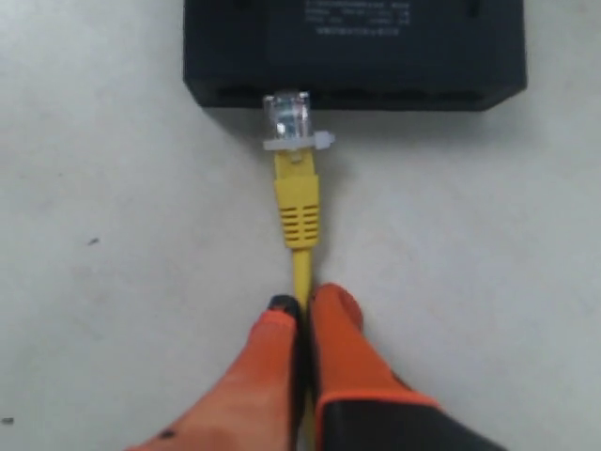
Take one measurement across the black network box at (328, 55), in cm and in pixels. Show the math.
Real span ≈ 8.0 cm
Edge pixels: (183, 55), (526, 55)
Span in the image = 526 - 183 = 343 px
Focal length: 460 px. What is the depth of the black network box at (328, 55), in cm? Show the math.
Distance from the camera = focal length × real span / span in the image = 460 × 8.0 / 343 = 10.7 cm
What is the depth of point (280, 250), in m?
0.13
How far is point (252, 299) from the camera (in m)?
0.13
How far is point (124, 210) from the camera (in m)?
0.13
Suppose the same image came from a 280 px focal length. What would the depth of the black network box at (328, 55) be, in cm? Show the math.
Distance from the camera = focal length × real span / span in the image = 280 × 8.0 / 343 = 6.5 cm
